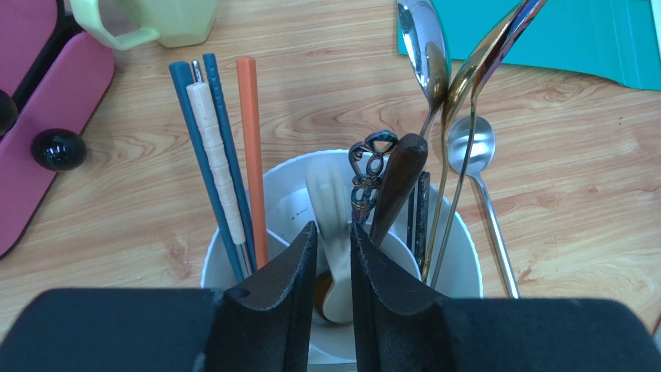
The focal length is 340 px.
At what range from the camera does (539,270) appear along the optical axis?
0.942ft

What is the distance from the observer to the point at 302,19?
1.045ft

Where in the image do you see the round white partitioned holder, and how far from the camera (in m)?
(463,252), 0.190 m

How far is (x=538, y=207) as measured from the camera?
300mm

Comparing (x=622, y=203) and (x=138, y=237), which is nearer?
(x=138, y=237)

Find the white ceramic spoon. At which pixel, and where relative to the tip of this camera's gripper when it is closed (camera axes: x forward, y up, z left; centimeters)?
(327,203), offset (-0.5, 1.3, 0.3)

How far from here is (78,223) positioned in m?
0.257

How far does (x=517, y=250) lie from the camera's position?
28.9 centimetres

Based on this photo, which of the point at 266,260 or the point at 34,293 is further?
the point at 34,293

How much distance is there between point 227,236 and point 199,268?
0.369ft

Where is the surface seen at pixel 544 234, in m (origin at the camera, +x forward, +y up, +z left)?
(0.295, -0.040, -0.185)

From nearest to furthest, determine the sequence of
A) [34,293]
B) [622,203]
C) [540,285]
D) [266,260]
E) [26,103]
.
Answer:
[266,260] → [26,103] → [34,293] → [540,285] → [622,203]

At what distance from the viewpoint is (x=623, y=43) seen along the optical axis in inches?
13.66

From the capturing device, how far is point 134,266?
0.835 feet

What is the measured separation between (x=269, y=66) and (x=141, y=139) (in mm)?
126

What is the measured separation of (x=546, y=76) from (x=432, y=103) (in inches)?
10.11

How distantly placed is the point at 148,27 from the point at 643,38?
48.1 centimetres

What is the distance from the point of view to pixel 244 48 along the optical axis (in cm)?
30.5

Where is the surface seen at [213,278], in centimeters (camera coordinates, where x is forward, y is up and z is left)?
(17.4, -4.6, 6.4)
